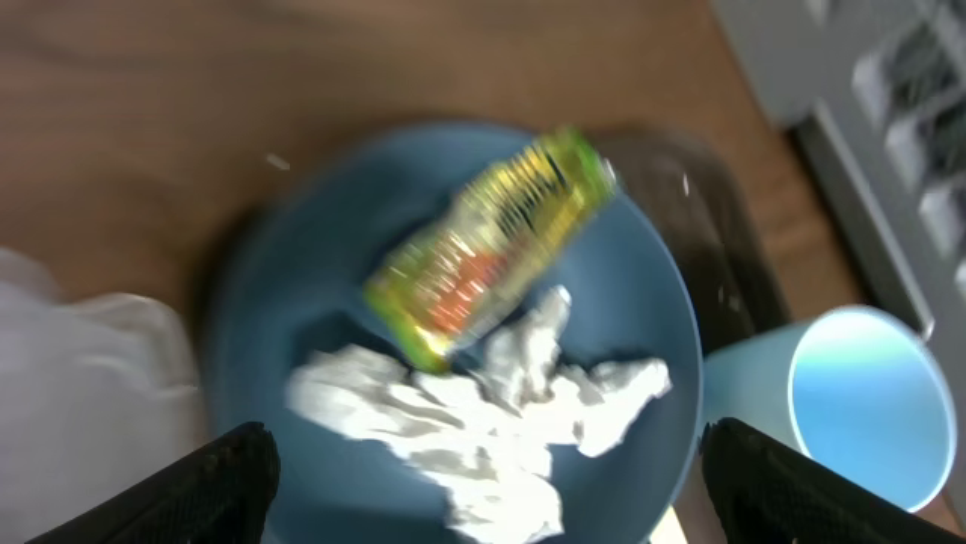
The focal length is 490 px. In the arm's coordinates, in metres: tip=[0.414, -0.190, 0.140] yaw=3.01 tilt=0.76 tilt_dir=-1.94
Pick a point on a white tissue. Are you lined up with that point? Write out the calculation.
White tissue: at (471, 428)
Going straight down, the gripper lands at: (424, 426)
Offset right in the picture ≈ 0.020 m
Offset up in the picture ≈ 0.000 m
Picture right, in the arm's axes = (cos(yaw), sin(yaw)) = (cos(3.01), sin(3.01)) = (-0.991, 0.131)
Picture up, in the arm's axes = (-sin(yaw), cos(yaw)) = (-0.131, -0.991)
Move = offset right × picture right + offset up × picture up = 0.020 × (-0.991, 0.131) + 0.000 × (-0.131, -0.991) = (-0.020, 0.003) m
Goal = tip + move = (0.414, -0.190) + (-0.020, 0.003) = (0.394, -0.187) m
Distance to move = √((-0.020)² + 0.003²) = 0.02022 m
Lined up (within 0.02 m)? 0.02022 ≥ 0.02, so no
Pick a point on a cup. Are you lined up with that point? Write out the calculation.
Cup: at (833, 383)
Going straight down, the gripper lands at: (424, 426)
Offset right in the picture ≈ 0.186 m
Offset up in the picture ≈ 0.019 m
Picture right, in the arm's axes = (cos(yaw), sin(yaw)) = (cos(3.01), sin(3.01)) = (-0.991, 0.131)
Picture up, in the arm's axes = (-sin(yaw), cos(yaw)) = (-0.131, -0.991)
Move = offset right × picture right + offset up × picture up = 0.186 × (-0.991, 0.131) + 0.019 × (-0.131, -0.991) = (-0.187, 0.006) m
Goal = tip + move = (0.414, -0.190) + (-0.187, 0.006) = (0.227, -0.184) m
Distance to move = √((-0.187)² + 0.006²) = 0.187 m
Lined up (within 0.02 m)? 0.187 ≥ 0.02, so no
